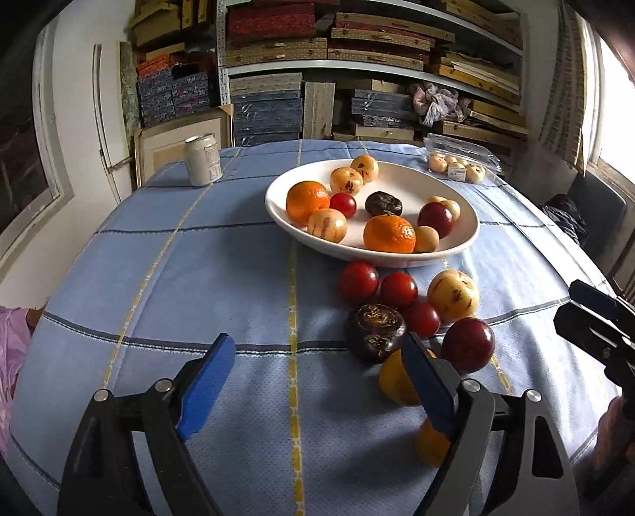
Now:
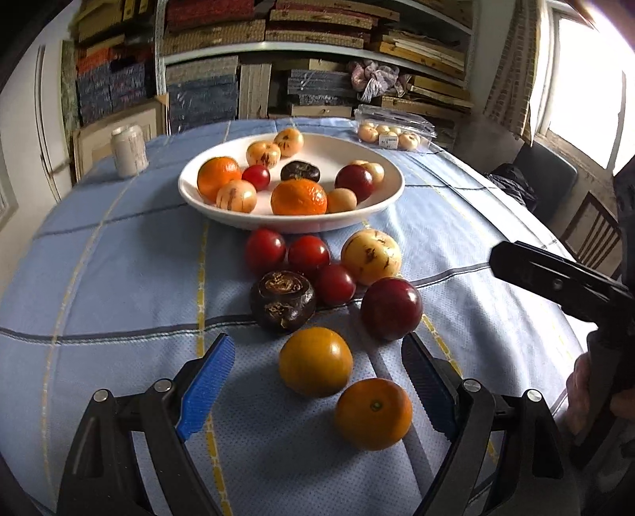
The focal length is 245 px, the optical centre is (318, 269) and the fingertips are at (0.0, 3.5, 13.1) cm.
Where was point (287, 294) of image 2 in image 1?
[384, 327]
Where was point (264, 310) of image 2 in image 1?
[363, 341]
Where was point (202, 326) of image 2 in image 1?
[295, 348]
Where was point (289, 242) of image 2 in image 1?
[381, 276]
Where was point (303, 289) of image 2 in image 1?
[397, 324]
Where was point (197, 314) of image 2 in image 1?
[289, 336]
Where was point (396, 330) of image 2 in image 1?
[472, 366]
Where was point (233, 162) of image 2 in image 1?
[323, 189]
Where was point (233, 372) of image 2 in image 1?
[325, 394]
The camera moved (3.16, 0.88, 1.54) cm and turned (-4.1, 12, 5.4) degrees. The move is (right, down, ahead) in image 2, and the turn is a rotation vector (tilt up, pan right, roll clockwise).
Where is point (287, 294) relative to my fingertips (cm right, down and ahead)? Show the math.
Match in image 1: (384, 327)
Lens distortion: too large to triangulate
Depth by eye ≈ 14.7 cm
Right of the camera = (x - centre x) * depth / focal length = (287 - 318) * 14.7 / 245 = -1.9 cm
Down from the camera = (y - centre y) * depth / focal length = (294 - 269) * 14.7 / 245 = 1.5 cm
Offset = (right, down, depth) - fingertips = (-1.9, 1.5, 14.7) - (0.0, 3.5, 13.1) = (-1.9, -2.0, 1.6) cm
Would closing now pinch that exact spot? no
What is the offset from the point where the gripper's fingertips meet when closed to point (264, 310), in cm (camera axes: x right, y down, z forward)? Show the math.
Match in image 1: (363, 341)
Lens distortion: too large to triangulate
Depth by eye ≈ 14.0 cm
Right of the camera = (x - centre x) * depth / focal length = (264 - 318) * 14.0 / 245 = -3.1 cm
Down from the camera = (y - centre y) * depth / focal length = (310 - 269) * 14.0 / 245 = 2.3 cm
Offset = (right, down, depth) - fingertips = (-3.1, 2.3, 14.0) - (0.0, 3.5, 13.1) = (-3.1, -1.2, 0.9) cm
Would closing now pinch that exact spot? maybe
